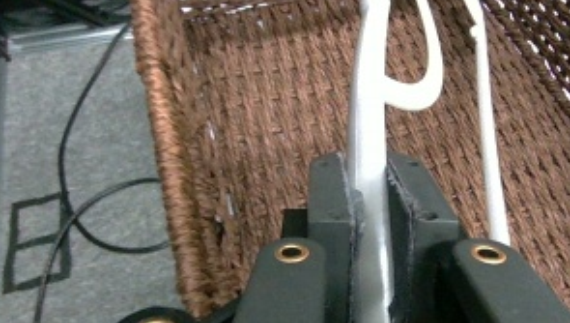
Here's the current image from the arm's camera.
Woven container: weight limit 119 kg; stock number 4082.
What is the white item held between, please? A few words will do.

Between the gripper's dark jaws

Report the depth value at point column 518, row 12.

30.4 cm.

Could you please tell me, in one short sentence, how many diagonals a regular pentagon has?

A regular pentagon has five diagonals.

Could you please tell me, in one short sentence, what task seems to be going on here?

The gripper seems to be picking up or placing a white plastic item.

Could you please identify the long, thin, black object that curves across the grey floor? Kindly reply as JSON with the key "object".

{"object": "cable"}

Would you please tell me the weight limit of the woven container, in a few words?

119 kg

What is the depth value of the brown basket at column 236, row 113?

27.3 cm.

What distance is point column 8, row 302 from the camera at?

90.1 cm.

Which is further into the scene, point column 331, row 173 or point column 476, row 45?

Point column 476, row 45.

